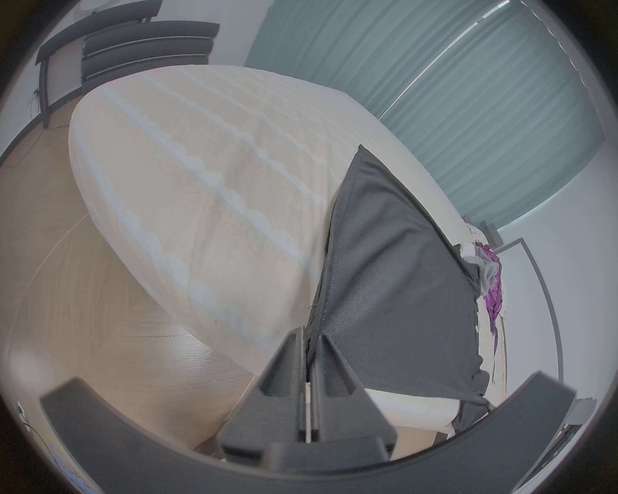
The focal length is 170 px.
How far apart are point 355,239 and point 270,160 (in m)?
0.134

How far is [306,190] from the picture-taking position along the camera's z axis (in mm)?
189

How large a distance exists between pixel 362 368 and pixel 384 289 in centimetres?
8.2

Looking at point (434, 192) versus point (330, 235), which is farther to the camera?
point (434, 192)

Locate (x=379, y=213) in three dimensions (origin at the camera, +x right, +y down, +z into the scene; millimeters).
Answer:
(102, -50, 228)

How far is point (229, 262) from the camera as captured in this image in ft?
0.383

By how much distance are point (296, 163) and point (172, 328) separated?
1.683ft

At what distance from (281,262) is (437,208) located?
0.723m

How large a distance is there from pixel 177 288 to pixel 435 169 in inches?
74.23

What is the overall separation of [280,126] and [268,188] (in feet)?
0.489

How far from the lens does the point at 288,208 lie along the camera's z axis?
6.48 inches

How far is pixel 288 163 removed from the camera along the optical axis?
196 mm

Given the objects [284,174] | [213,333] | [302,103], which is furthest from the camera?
[302,103]

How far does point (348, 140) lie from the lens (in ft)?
1.140

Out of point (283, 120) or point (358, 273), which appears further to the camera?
point (283, 120)

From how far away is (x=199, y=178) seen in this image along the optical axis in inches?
4.96

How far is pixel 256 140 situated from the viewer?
18.3cm

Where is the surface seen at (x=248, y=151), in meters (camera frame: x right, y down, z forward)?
(-0.069, -0.109, 0.167)

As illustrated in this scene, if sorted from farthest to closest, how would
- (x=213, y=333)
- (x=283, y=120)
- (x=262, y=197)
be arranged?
1. (x=283, y=120)
2. (x=262, y=197)
3. (x=213, y=333)

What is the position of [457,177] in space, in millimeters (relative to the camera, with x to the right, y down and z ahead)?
(1401, -666, 1176)

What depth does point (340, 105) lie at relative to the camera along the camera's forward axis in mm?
547

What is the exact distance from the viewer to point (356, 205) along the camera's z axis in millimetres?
208

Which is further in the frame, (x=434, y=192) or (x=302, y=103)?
(x=434, y=192)
